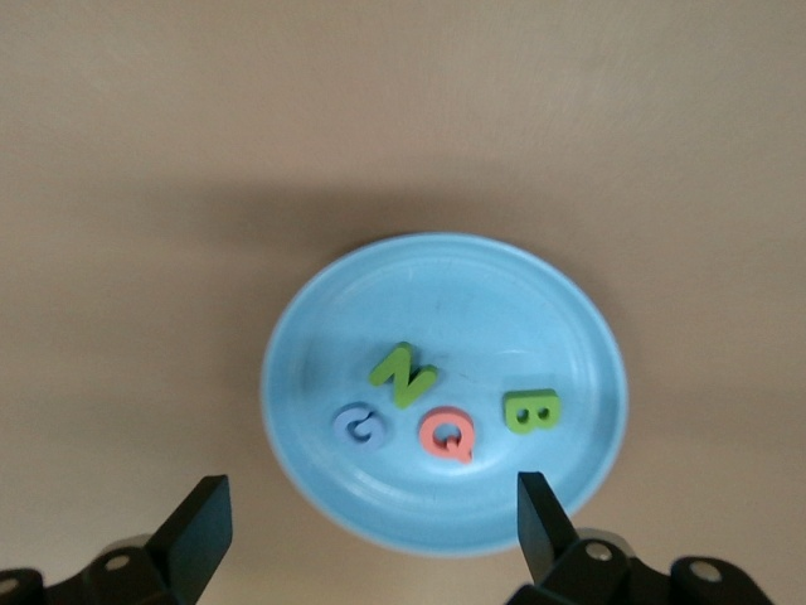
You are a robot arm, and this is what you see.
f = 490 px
the blue plate seen at (504, 303) breadth (cm) = 19.7
